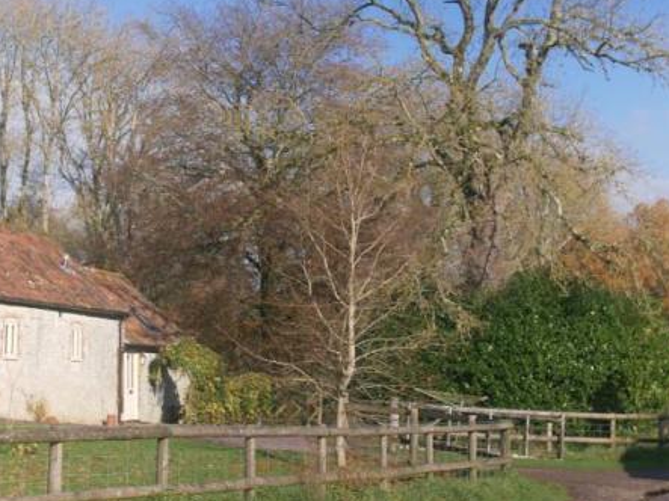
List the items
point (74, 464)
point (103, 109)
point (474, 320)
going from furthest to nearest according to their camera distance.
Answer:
point (103, 109), point (474, 320), point (74, 464)

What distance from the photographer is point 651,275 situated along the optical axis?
3692 centimetres

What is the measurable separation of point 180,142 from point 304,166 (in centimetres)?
622

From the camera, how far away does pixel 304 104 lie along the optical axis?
40.3 meters

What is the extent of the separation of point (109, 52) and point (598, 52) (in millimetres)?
27409

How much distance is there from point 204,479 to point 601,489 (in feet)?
32.3

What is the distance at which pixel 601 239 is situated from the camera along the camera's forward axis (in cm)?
3611

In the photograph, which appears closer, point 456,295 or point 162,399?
point 456,295

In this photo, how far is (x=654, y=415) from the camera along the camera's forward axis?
34.9 meters

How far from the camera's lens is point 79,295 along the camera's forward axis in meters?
38.4

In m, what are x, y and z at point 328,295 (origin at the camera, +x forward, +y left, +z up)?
(28.10, 0.12, -0.98)

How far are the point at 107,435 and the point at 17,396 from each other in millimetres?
22773

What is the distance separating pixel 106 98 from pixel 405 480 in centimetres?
4106

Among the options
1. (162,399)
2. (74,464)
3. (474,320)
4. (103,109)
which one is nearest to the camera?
(74,464)

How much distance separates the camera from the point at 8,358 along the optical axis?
114 feet

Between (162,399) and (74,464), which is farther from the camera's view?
(162,399)

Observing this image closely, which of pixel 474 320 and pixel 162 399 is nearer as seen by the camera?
pixel 474 320

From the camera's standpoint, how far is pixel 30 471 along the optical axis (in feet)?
61.4

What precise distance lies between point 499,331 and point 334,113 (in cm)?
752

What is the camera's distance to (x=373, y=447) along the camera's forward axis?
2142 cm

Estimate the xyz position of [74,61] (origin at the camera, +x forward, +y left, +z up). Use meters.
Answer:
(57.13, 11.71, 8.59)

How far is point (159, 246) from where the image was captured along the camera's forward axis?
140 ft

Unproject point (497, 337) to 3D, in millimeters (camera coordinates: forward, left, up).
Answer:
(34892, -4525, -2387)
